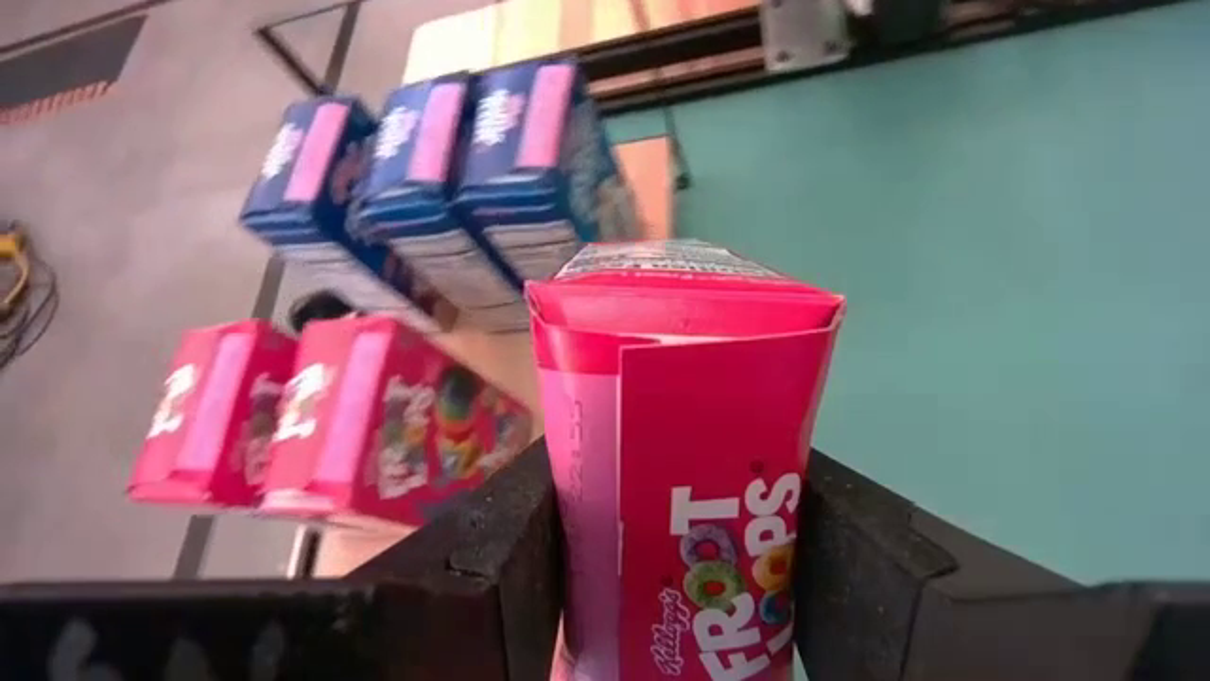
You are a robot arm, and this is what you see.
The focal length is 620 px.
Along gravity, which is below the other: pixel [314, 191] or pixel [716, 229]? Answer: pixel [716, 229]
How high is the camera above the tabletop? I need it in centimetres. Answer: 33.4
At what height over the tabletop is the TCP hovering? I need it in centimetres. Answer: 22.7
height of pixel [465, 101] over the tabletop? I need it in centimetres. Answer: 15.7
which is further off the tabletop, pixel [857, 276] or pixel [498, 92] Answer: pixel [498, 92]
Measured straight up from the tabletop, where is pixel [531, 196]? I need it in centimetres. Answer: 15.8
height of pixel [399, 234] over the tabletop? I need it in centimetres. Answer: 14.5
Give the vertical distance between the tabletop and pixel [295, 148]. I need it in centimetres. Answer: 16.4
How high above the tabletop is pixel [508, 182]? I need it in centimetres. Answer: 16.3
